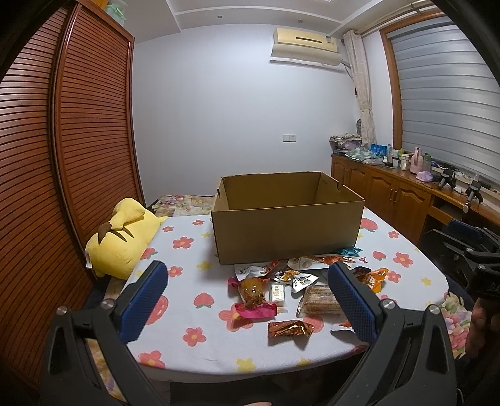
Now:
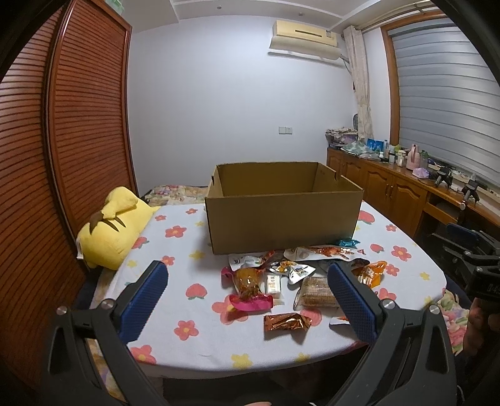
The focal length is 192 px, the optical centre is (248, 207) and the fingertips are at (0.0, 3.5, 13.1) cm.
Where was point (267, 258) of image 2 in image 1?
[272, 268]
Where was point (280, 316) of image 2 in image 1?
[284, 323]
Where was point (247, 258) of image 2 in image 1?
[252, 268]
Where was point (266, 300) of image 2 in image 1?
[270, 308]
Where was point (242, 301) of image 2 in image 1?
[247, 309]
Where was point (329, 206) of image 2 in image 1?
[331, 217]
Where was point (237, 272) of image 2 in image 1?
[243, 282]
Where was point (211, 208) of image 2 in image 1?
[217, 220]
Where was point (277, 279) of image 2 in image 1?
[281, 288]
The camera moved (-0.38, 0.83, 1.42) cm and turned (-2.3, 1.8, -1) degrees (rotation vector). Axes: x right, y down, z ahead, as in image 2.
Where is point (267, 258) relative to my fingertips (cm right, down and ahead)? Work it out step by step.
Match in image 1: (272, 268)
Lens distortion: small
With the camera's turn undone = (272, 268) rotated by (2.3, -1.8, 1) degrees = (265, 260)
Shift in x = 265 - 267 = -2 px, too small to triangulate
Estimated depth ≈ 32.0 cm
Right of the camera ≈ 3.3 cm
Down from the camera ≈ 8.8 cm
From the fingertips = (right, down, depth) - fingertips = (3.3, 8.8, 32.0) - (0.0, 3.5, 13.1) = (3.3, 5.3, 18.9) cm
Would closing now pinch that exact spot? no
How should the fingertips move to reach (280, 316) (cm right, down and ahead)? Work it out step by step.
Match in image 1: (284, 323)
Lens distortion: too large to triangulate
Estimated depth ≈ 22.4 cm
Right of the camera ≈ 4.3 cm
Down from the camera ≈ 14.6 cm
From the fingertips = (right, down, depth) - fingertips = (4.3, 14.6, 22.4) - (0.0, 3.5, 13.1) = (4.3, 11.1, 9.3) cm
Would closing now pinch that exact spot? no
